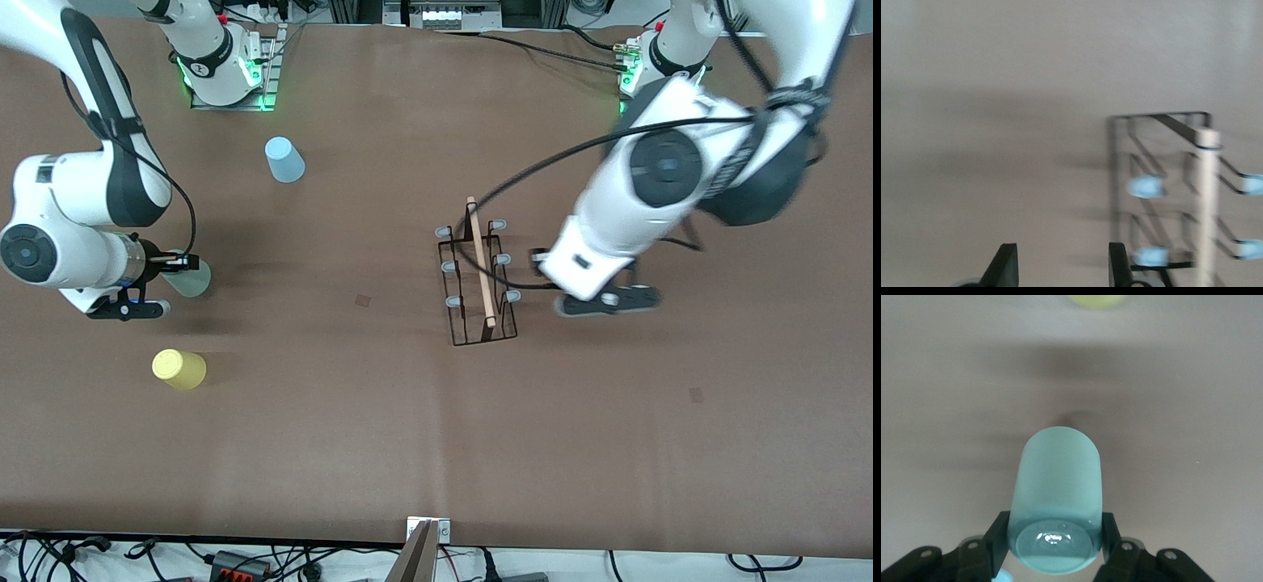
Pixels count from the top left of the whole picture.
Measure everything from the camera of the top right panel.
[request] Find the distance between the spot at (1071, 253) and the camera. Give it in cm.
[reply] 48.7
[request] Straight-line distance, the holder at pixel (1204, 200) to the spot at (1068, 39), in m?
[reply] 0.257
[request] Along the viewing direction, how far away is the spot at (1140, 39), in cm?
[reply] 41.6
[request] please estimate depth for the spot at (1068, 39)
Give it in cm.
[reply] 41.8
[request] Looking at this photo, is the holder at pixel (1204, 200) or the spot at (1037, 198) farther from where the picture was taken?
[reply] spot at (1037, 198)
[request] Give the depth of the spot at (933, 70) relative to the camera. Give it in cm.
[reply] 43.2
